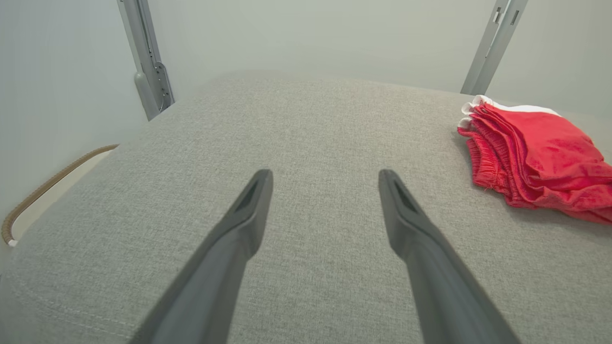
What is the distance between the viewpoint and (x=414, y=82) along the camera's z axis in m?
0.76

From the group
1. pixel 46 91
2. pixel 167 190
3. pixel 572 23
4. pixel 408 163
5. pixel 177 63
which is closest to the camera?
pixel 167 190

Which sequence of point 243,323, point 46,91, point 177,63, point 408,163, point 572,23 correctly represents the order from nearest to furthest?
point 243,323 → point 408,163 → point 46,91 → point 572,23 → point 177,63

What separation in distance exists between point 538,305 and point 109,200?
0.37 m

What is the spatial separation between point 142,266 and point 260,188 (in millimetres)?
167

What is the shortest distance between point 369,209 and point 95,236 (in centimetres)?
23.2

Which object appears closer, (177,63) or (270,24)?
(270,24)

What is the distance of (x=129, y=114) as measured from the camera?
73.1 centimetres

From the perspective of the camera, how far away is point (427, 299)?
0.06 metres

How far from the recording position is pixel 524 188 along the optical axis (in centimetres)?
23.3

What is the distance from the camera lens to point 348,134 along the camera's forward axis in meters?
0.33

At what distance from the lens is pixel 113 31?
2.061ft

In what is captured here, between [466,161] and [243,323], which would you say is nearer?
[243,323]

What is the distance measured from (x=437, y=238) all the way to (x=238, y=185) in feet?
0.69

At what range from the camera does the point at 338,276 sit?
0.20 metres

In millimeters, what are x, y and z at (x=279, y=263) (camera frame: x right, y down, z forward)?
(-20, 71, 206)

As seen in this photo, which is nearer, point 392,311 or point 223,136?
point 392,311

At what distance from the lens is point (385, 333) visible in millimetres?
180

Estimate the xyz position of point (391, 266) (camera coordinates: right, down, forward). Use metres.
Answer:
(0.067, 0.074, 0.205)

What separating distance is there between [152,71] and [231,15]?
0.993ft

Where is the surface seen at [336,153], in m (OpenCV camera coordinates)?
(0.034, -0.021, 0.295)

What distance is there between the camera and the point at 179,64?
840 mm

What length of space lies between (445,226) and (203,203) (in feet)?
0.71
